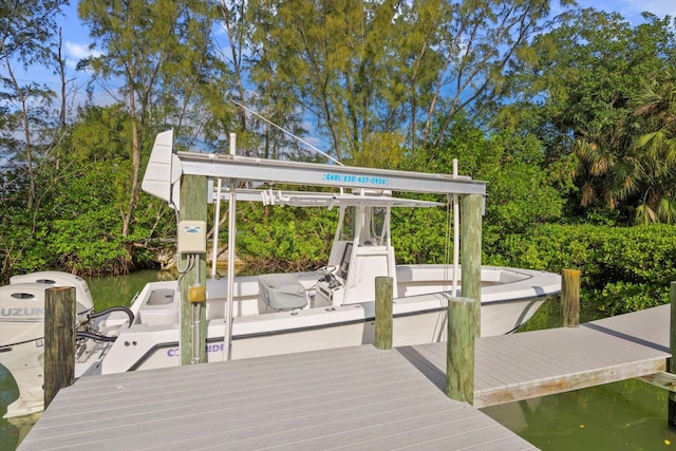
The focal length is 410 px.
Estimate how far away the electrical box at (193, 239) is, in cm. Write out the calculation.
Opposite edges: (192, 220), (192, 253)
Actual span ≈ 26.8 cm
Span in pixels = 253 - 220 = 33 px
Depth = focal length × actual span / span in pixels = 410 × 26.8 / 33 = 333.0 cm
